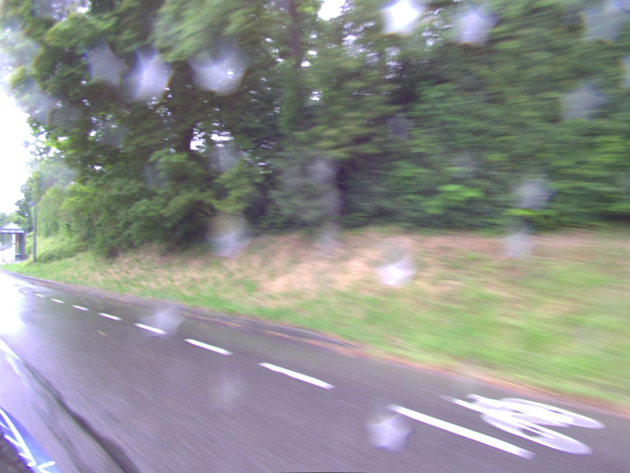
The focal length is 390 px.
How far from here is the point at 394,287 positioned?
6909 mm

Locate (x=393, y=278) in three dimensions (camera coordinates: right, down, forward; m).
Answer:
(1.46, 0.75, 7.29)

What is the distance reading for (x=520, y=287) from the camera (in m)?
5.88

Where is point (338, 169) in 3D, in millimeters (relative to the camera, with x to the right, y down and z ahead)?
(567, -1599, 9642)

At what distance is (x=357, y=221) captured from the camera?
934 cm

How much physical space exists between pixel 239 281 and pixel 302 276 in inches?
76.8

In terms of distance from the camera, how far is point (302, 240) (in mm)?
10467

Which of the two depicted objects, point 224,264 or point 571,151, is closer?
point 571,151

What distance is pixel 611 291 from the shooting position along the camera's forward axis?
16.7 ft

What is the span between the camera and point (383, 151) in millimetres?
8786

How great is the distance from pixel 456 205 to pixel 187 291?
7120 mm

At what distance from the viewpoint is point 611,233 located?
6.02 meters

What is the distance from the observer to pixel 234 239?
41.9ft

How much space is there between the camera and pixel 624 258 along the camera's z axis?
5.47 m

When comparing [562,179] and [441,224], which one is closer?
[562,179]

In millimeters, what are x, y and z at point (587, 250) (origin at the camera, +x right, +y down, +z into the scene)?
(4213, 207, 5964)

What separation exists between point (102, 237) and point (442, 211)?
20.0 meters

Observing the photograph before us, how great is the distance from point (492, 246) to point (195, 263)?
9.10m

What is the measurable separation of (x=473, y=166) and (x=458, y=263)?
6.00 feet

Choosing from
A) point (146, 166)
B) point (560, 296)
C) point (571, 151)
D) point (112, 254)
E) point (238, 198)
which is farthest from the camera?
point (112, 254)

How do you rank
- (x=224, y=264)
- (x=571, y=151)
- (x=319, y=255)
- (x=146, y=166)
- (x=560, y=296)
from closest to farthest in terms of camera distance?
1. (x=560, y=296)
2. (x=571, y=151)
3. (x=319, y=255)
4. (x=224, y=264)
5. (x=146, y=166)

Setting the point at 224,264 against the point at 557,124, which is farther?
the point at 224,264

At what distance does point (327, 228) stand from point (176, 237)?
8.29 metres
